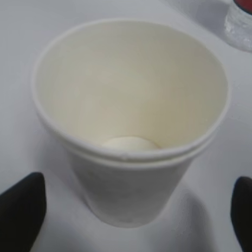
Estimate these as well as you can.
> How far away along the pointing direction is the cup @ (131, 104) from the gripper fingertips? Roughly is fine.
2 inches from the fingertips.
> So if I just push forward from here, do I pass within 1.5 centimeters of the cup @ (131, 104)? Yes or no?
No.
